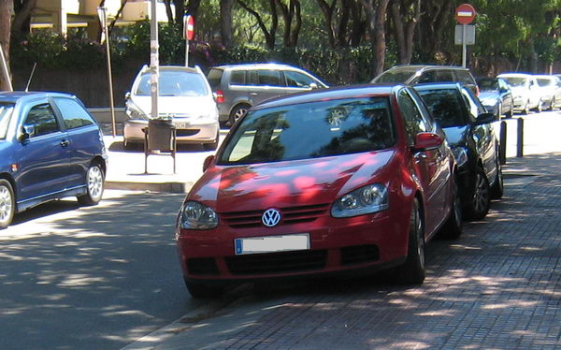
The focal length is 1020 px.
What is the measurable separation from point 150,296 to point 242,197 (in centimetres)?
140

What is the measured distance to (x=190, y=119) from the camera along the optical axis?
2173cm

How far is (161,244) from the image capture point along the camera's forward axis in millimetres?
10805

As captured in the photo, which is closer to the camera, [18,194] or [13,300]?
[13,300]

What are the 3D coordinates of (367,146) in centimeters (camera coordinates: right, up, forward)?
(73, 24, 854)

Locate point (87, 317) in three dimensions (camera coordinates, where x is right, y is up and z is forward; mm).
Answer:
(-1455, -1075, 7676)

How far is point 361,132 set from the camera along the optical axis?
28.6 feet

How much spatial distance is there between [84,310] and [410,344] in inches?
115

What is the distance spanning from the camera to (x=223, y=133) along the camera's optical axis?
26656 millimetres

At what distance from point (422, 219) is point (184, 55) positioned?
80.1 ft

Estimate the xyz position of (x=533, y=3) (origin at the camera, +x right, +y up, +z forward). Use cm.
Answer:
(1184, 803, 4769)

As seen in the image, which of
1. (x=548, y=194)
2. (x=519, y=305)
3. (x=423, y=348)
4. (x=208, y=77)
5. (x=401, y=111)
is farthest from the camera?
(x=208, y=77)

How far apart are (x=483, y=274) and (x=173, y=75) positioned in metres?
15.7

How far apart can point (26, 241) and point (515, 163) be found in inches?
421

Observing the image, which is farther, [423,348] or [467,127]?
[467,127]

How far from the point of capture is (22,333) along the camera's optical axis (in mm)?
7148

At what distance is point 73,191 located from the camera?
44.3 feet

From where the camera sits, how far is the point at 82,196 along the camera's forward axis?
550 inches

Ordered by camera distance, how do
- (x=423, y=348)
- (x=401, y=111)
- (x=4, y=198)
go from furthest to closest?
(x=4, y=198) → (x=401, y=111) → (x=423, y=348)

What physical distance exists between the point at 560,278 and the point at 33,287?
4.40 metres

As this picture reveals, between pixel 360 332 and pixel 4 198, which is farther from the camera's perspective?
pixel 4 198

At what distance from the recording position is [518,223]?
37.8 ft

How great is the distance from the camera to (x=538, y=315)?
6801mm
